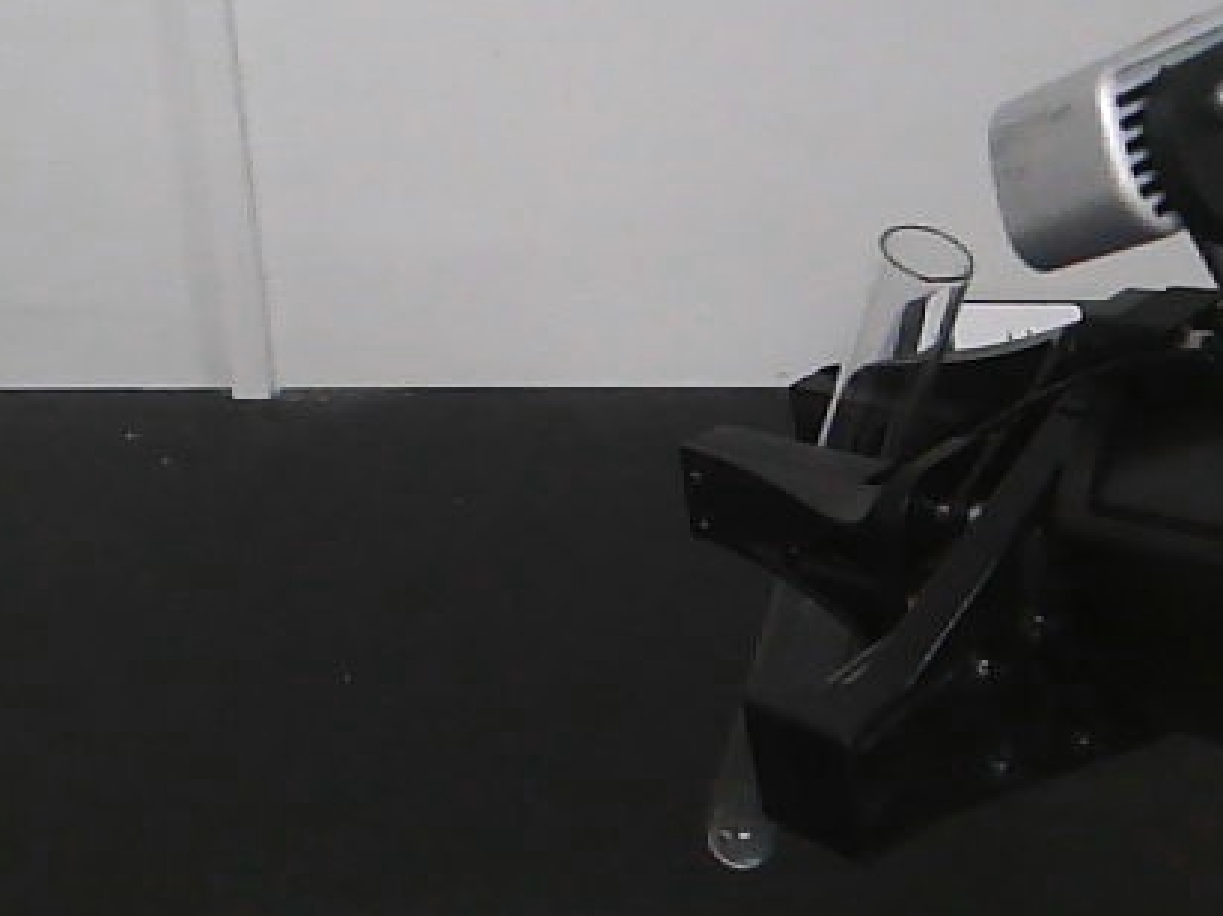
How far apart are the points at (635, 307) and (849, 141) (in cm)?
18.2
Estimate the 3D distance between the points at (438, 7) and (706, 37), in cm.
16.5
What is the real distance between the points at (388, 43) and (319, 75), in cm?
4.9
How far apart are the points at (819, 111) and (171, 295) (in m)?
0.446
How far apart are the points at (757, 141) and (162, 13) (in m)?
0.377
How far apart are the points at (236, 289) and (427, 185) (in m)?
0.145
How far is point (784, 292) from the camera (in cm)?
98.0
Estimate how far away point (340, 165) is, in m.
0.940
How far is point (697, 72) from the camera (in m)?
0.917
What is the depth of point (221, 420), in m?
0.975
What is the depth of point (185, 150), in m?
0.933
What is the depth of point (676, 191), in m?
0.948
